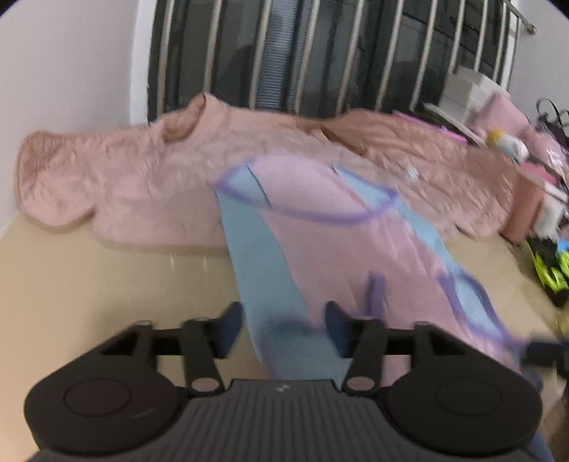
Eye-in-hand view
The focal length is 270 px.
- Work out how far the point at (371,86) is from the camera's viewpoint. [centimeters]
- The camera sees the point at (371,86) at a depth of 73.1 centimeters.
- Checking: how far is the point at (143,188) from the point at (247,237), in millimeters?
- The vector from the point at (143,188) to the point at (247,237) has a length of 168 millimeters.
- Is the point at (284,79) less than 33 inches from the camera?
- Yes
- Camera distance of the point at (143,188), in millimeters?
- The z-distance from the camera to the point at (143,188) is 311 millimeters.
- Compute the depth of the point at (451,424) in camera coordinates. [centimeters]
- From the viewpoint of this photo, the point at (451,424) is 3.7 centimeters away.
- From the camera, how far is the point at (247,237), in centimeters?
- Along the camera's viewing axis, the point at (247,237) is 26.5 centimeters out.
